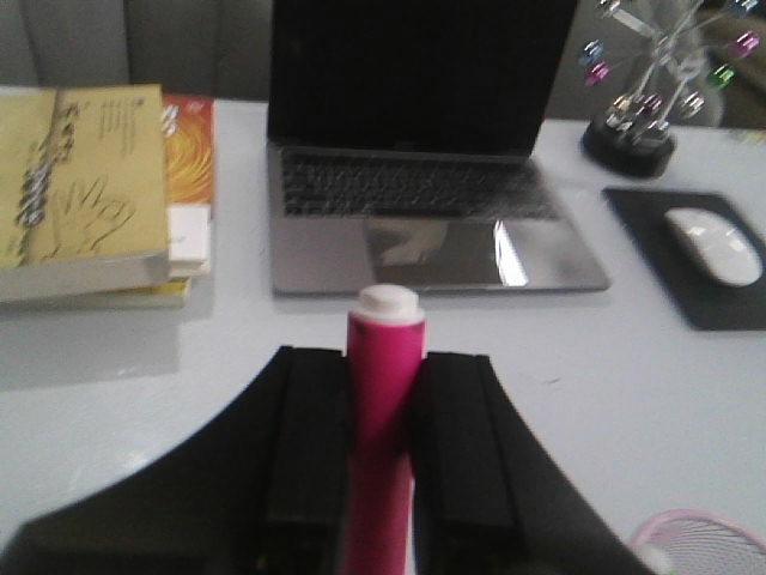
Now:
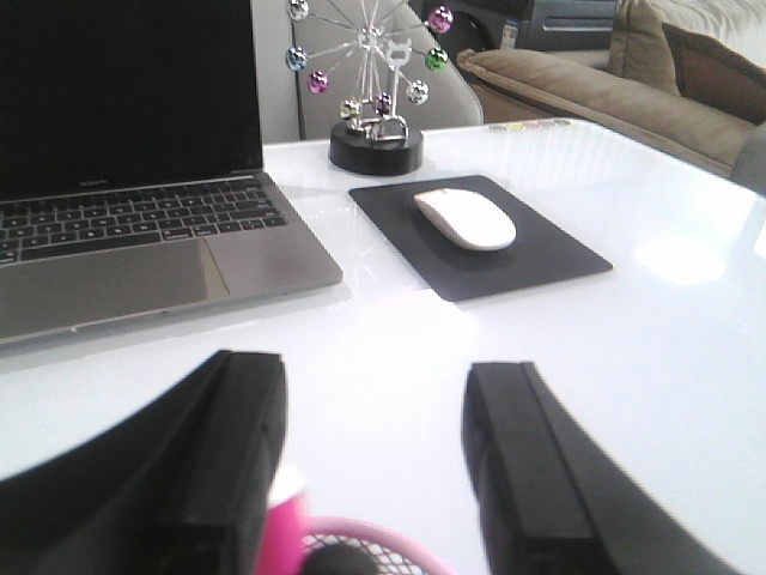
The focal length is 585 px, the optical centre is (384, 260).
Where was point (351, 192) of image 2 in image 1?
[605, 191]
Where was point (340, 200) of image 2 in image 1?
[594, 196]
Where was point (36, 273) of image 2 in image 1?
[384, 229]
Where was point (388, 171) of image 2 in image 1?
[634, 171]
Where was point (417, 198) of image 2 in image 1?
[667, 213]
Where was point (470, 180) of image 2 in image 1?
[712, 198]
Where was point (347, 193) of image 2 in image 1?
[601, 191]
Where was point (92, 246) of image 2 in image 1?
[416, 210]
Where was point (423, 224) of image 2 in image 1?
[670, 241]
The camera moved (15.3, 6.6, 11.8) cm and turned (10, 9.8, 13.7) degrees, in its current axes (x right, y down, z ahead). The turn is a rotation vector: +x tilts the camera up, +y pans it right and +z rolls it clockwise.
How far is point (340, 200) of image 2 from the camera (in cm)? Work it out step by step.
Same point in image 1: (594, 196)
Lens distortion: small
Corrected for the turn = (594, 196) rotated by (-10, -9.8, -13.7) degrees = (478, 264)
Disparity in x = 478 - 340 = 138 px
Pixels from centre = 478 - 384 = 94 px
Depth = (focal length × move right - pixels from centre × move ahead) / disparity = (585 × 15.3 - 94 × 11.8) / 138 = (8950.5 - 1109.2) / 138 = 7841.3 / 138 = 56.8 cm
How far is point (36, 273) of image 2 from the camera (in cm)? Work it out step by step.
Same point in image 1: (384, 229)
Lens distortion: small
Corrected for the turn = (384, 229) rotated by (-10, -9.8, -13.7) degrees = (288, 344)
Disparity in x = 288 - 36 = 252 px
Pixels from centre = 288 - 384 = -96 px
Depth = (focal length × move right - pixels from centre × move ahead) / disparity = (585 × 15.3 - (-96) × 11.8) / 252 = (8950.5 - (-1132.8)) / 252 = 10083.3 / 252 = 40.0 cm
